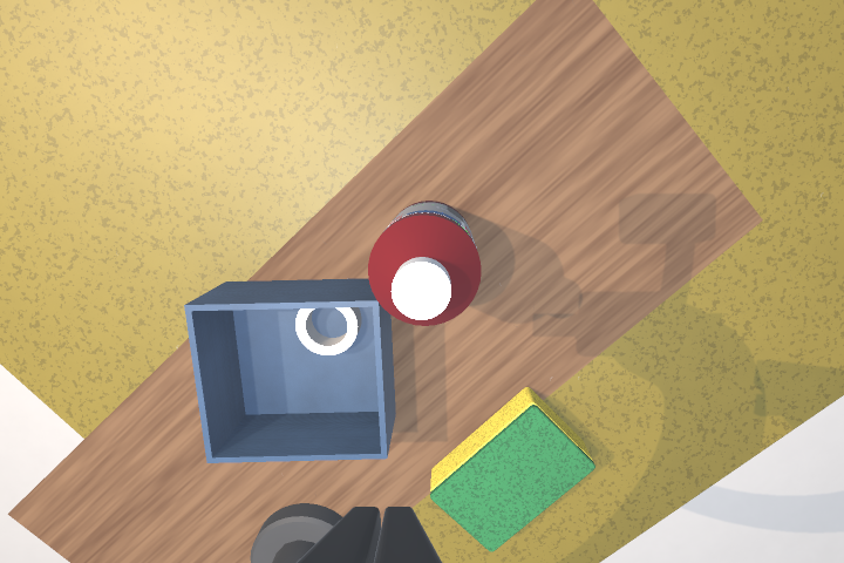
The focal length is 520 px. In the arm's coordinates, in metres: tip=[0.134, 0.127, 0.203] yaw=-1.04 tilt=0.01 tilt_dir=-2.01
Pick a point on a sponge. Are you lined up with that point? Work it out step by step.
Sponge: at (510, 470)
Where the gripper would land: (426, 280)
Gap right in the picture ≈ 0.060 m
Gap up in the picture ≈ -0.179 m
Picture right, in the arm's axes = (cos(yaw), sin(yaw)) = (cos(-1.04), sin(-1.04)) = (0.506, -0.862)
Picture up, in the arm's axes = (-sin(yaw), cos(yaw)) = (0.862, 0.506)
Move = gap right * picture right + gap up * picture up = 0.060 * (0.506, -0.862) + (-0.179) * (0.862, 0.506) = (-0.124, -0.142) m
Goal = tip + move = (0.134, 0.127) + (-0.124, -0.142) = (0.010, -0.015) m
Length of the move = sqrt((-0.124)^2 + (-0.142)^2) = 0.189 m
Lined up (within 0.02 m)? 0.189 >= 0.02, so no
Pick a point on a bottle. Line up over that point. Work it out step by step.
Bottle: at (423, 273)
Where the gripper would land: (426, 280)
Gap right in the picture ≈ -0.002 m
Gap up in the picture ≈ 0.003 m
Picture right, in the arm's axes = (cos(yaw), sin(yaw)) = (cos(-1.04), sin(-1.04)) = (0.506, -0.862)
Picture up, in the arm's axes = (-sin(yaw), cos(yaw)) = (0.862, 0.506)
Move = gap right * picture right + gap up * picture up = -0.002 * (0.506, -0.862) + 0.003 * (0.862, 0.506) = (0.002, 0.003) m
Goal = tip + move = (0.134, 0.127) + (0.002, 0.003) = (0.136, 0.130) m
Length of the move = sqrt(0.002^2 + 0.003^2) = 0.004 m
Lined up before the move (within 0.02 m)? 0.004 < 0.02, so yes
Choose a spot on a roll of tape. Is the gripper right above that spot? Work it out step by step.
Roll of tape: at (325, 341)
Where the gripper would land: (426, 280)
Gap right in the picture ≈ -0.085 m
Gap up in the picture ≈ -0.081 m
Picture right, in the arm's axes = (cos(yaw), sin(yaw)) = (cos(-1.04), sin(-1.04)) = (0.506, -0.862)
Picture up, in the arm's axes = (-sin(yaw), cos(yaw)) = (0.862, 0.506)
Move = gap right * picture right + gap up * picture up = -0.085 * (0.506, -0.862) + (-0.081) * (0.862, 0.506) = (-0.113, 0.032) m
Goal = tip + move = (0.134, 0.127) + (-0.113, 0.032) = (0.021, 0.159) m
Length of the move = sqrt((-0.113)^2 + 0.032^2) = 0.117 m
Lined up (within 0.02 m)? 0.117 >= 0.02, so no
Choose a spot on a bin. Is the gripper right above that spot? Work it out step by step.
Bin: at (287, 381)
Where the gripper would land: (426, 280)
Gap right in the picture ≈ -0.120 m
Gap up in the picture ≈ -0.119 m
Picture right, in the arm's axes = (cos(yaw), sin(yaw)) = (cos(-1.04), sin(-1.04)) = (0.506, -0.862)
Picture up, in the arm's axes = (-sin(yaw), cos(yaw)) = (0.862, 0.506)
Move = gap right * picture right + gap up * picture up = -0.120 * (0.506, -0.862) + (-0.119) * (0.862, 0.506) = (-0.163, 0.043) m
Goal = tip + move = (0.134, 0.127) + (-0.163, 0.043) = (-0.029, 0.170) m
Length of the move = sqrt((-0.163)^2 + 0.043^2) = 0.169 m
Lined up (within 0.02 m)? 0.169 >= 0.02, so no
